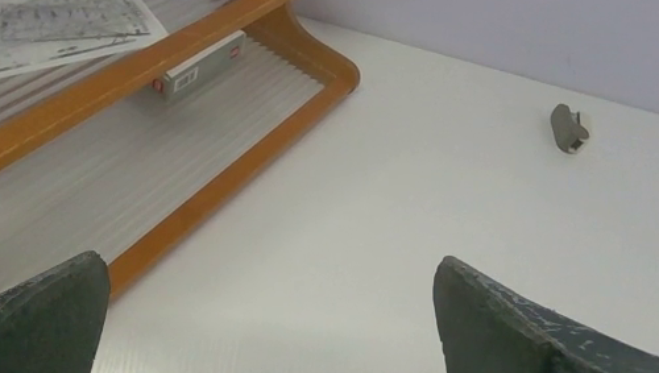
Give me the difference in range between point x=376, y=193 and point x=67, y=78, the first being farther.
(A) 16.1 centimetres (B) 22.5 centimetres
B

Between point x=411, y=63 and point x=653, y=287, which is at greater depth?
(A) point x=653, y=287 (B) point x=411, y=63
B

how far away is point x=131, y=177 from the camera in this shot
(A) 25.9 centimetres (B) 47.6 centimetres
B

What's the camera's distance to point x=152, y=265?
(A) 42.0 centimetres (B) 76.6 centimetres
A

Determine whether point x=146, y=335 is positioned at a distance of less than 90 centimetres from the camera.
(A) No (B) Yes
B

